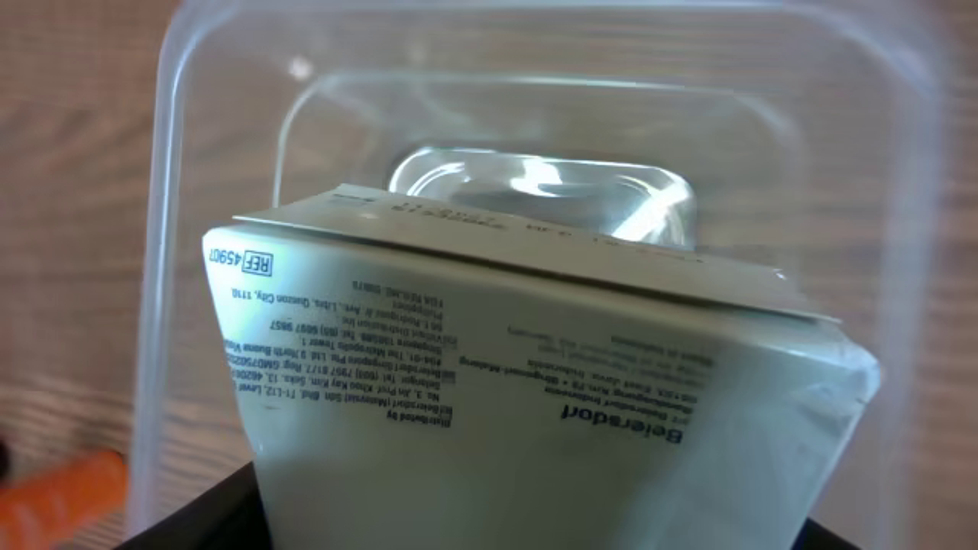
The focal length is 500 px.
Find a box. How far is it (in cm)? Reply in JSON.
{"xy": [527, 384], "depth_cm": 5.7}
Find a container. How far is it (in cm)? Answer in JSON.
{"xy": [769, 98], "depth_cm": 16.6}
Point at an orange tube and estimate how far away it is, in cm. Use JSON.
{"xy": [58, 501], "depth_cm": 18.5}
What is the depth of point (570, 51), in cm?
17.6
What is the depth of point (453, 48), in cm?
18.2
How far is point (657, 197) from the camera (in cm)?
17.2
